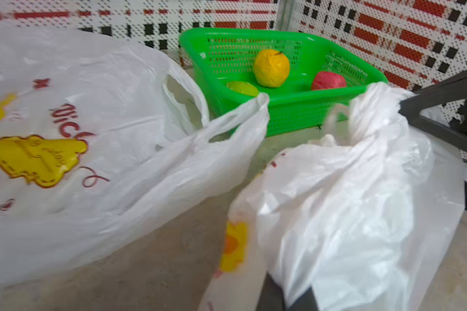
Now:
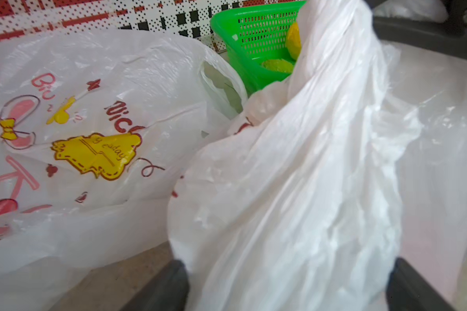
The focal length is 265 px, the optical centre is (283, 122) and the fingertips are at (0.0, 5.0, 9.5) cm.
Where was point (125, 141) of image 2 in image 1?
[69, 147]
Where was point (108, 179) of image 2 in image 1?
[41, 186]
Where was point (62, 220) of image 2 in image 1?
out of view
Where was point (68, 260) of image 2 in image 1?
out of view
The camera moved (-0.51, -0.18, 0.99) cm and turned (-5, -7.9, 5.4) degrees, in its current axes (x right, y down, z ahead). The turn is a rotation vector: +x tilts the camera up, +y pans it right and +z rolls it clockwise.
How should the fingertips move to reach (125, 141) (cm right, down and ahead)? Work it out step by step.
Same point in image 1: (69, 147)
Lens distortion: small
With the camera's turn undone = (69, 147) rotated by (5, 7.9, -5.4) degrees = (127, 139)
Disparity in x = 127 − 125 = 2 px, too small to triangulate
Estimated depth ≈ 29.5 cm
Right of the camera ≈ -17.7 cm
Down from the camera ≈ 1.9 cm
From the fingertips = (right, down, depth) − fingertips = (-17.7, 1.9, 29.5) − (0.0, 5.0, 9.5) = (-17.7, -3.1, 20.0) cm
Would closing now pinch that exact spot? no
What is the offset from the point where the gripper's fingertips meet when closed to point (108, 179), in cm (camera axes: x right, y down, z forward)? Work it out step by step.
Same point in image 1: (41, 186)
Lens distortion: small
With the camera's turn undone = (41, 186) rotated by (5, 7.9, -5.4) degrees = (109, 175)
Disparity in y = 175 − 179 = -4 px, too small to triangulate
Estimated depth ≈ 28.5 cm
Right of the camera ≈ -18.9 cm
Down from the camera ≈ 5.7 cm
From the fingertips = (right, down, depth) − fingertips = (-18.9, 5.7, 28.5) − (0.0, 5.0, 9.5) = (-18.9, 0.7, 19.0) cm
Would closing now pinch that exact spot? no
